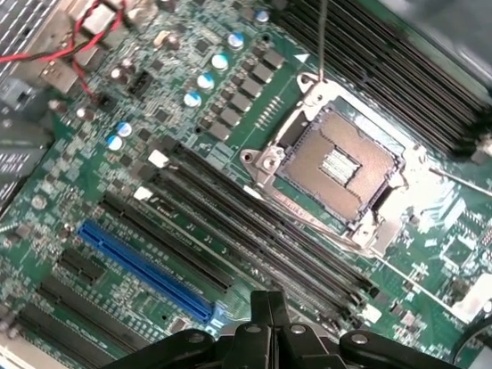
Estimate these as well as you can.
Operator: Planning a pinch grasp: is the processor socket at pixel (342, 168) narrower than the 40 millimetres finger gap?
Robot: nope
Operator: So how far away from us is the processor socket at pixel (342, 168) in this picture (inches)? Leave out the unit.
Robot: 8
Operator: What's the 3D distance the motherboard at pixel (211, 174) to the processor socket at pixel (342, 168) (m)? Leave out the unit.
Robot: 0.08
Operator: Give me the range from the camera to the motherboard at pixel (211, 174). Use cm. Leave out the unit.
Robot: 20
